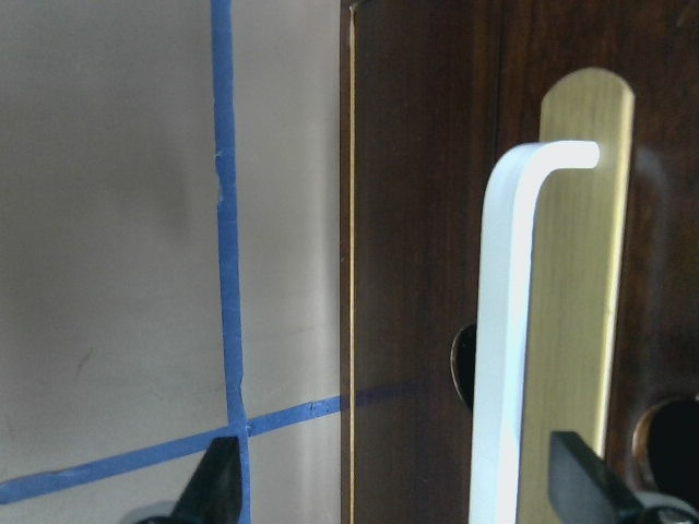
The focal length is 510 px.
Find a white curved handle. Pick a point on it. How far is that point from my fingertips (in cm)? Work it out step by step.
Where the fingertips would meet: pixel (391, 445), depth ≈ 16.0 cm
White curved handle: pixel (522, 169), depth ≈ 13.3 cm
Ahead = object depth - fingertip depth = 13.3 - 16.0 = -2.7 cm
Right of the fingertips ≈ 3.2 cm
Down from the fingertips ≈ -8.2 cm
Total distance = √(ahead² + right² + down²) = √((-2.7)² + 3.2² + (-8.2)²) = 9.2 cm
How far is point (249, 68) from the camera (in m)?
0.249
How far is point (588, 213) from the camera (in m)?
0.146
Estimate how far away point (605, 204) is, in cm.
14.2
